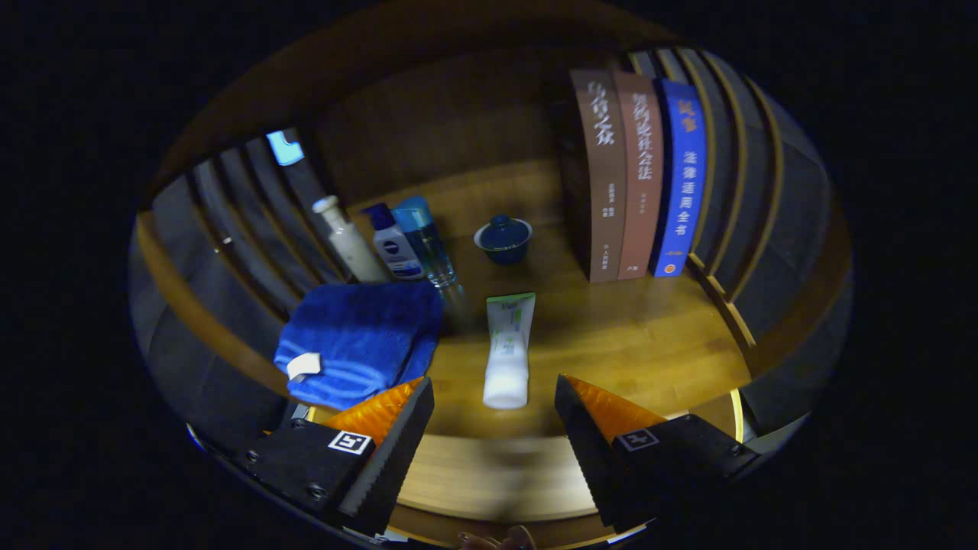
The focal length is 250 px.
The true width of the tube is 3.3 cm.
